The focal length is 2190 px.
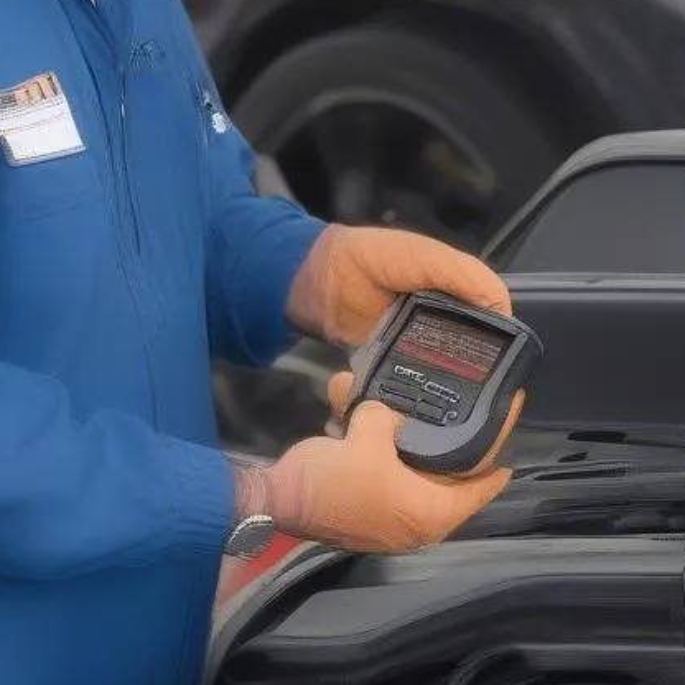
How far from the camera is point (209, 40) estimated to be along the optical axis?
4.56m

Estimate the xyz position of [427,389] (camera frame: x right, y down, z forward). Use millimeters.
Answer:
(68, 38, 1757)

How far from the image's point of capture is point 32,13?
1604 mm

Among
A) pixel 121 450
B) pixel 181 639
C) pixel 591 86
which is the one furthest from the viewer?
pixel 591 86

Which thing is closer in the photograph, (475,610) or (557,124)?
(475,610)

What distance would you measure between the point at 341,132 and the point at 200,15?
1.29 feet

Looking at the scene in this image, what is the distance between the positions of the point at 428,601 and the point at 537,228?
2.25 feet

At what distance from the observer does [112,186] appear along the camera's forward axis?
5.38ft

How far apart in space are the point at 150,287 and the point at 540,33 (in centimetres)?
267

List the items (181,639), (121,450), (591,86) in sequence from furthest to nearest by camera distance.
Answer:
(591,86), (181,639), (121,450)

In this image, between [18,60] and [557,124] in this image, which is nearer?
[18,60]

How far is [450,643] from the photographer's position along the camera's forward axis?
72.9 inches

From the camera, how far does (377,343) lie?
182cm

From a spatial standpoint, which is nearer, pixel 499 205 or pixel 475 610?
pixel 475 610

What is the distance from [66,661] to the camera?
5.51 feet

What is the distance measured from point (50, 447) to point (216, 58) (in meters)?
3.17

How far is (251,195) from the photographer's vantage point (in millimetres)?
2003

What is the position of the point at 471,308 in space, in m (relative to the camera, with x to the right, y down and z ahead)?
(0.11, -0.03, 1.85)

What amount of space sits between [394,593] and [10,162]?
0.59 meters

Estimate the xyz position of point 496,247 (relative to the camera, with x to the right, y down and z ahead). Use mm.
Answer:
(173, -107, 2461)

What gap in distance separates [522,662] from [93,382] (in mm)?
461

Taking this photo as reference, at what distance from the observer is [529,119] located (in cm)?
428

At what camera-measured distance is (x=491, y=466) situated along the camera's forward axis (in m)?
1.76
